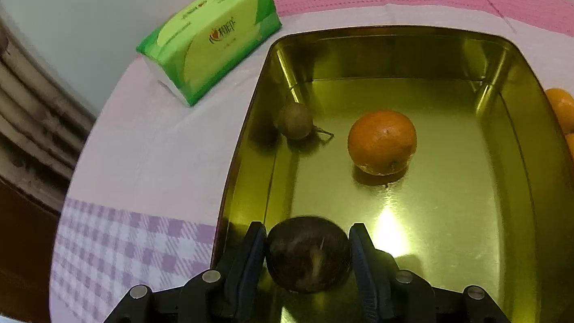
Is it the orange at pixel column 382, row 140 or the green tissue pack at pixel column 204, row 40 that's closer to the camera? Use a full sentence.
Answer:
Of the orange at pixel column 382, row 140 and the green tissue pack at pixel column 204, row 40, the camera is closer to the orange.
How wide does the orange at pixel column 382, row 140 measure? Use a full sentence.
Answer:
A grasp on the orange at pixel column 382, row 140 requires a jaw opening of about 3.6 cm.
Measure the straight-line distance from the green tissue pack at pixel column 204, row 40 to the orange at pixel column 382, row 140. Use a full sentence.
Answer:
distance from the green tissue pack at pixel column 204, row 40 to the orange at pixel column 382, row 140 is roughly 17.4 cm
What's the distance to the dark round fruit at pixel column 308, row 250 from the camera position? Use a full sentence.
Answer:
Seen from the camera, the dark round fruit at pixel column 308, row 250 lies at a depth of 9.9 cm.
